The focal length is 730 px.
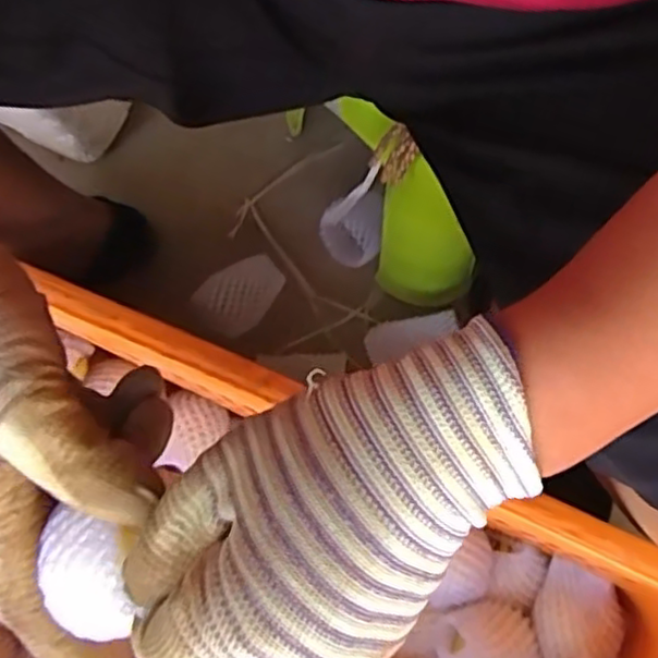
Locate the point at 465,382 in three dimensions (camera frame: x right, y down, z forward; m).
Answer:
(0.043, 0.016, 0.223)

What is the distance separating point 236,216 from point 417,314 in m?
0.202

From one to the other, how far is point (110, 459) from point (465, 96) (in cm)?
23.6

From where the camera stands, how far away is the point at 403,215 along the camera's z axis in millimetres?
596

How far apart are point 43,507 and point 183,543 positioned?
0.255 feet

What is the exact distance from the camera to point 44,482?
9.92 inches

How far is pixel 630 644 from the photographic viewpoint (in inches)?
20.44

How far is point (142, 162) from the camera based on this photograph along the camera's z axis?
757 mm

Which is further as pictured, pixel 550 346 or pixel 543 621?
pixel 543 621

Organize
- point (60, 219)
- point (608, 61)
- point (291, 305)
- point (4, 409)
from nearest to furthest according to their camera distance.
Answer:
point (4, 409)
point (608, 61)
point (60, 219)
point (291, 305)

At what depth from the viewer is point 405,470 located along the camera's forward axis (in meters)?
0.219

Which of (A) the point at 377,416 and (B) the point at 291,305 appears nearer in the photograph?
(A) the point at 377,416

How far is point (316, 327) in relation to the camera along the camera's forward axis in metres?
0.701

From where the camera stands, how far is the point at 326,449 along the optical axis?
0.220m

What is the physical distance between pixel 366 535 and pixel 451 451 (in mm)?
34

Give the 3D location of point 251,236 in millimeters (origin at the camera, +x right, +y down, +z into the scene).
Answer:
(-72, -91, 723)

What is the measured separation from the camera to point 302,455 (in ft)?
0.721

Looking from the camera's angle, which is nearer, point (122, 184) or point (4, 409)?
point (4, 409)

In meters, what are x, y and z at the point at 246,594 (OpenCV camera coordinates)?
(-0.020, 0.070, 0.206)

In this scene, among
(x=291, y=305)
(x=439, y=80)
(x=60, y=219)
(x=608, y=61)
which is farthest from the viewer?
(x=291, y=305)

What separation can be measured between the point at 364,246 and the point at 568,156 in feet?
1.117

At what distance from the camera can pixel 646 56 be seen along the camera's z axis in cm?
31.9

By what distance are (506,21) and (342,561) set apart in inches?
10.13
